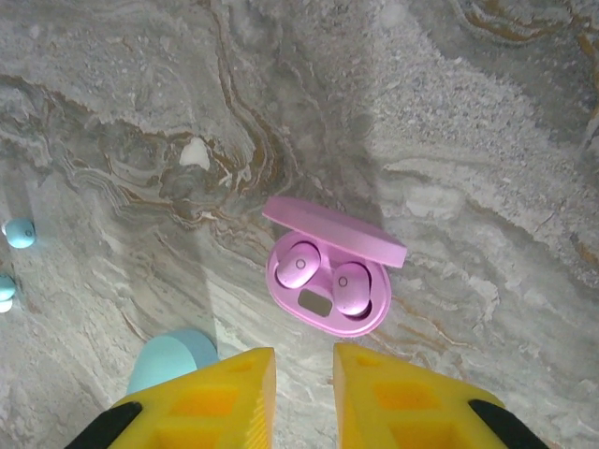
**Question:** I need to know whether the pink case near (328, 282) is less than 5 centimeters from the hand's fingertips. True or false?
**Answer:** False.

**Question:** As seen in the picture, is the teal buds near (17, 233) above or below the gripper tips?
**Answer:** Above.

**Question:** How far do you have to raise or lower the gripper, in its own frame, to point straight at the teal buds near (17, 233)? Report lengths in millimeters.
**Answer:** 38 millimeters down.

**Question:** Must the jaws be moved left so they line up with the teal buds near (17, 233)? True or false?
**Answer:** True.

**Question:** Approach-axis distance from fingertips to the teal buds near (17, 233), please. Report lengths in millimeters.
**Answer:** 152 millimeters.

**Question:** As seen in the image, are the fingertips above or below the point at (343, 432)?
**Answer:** Above.

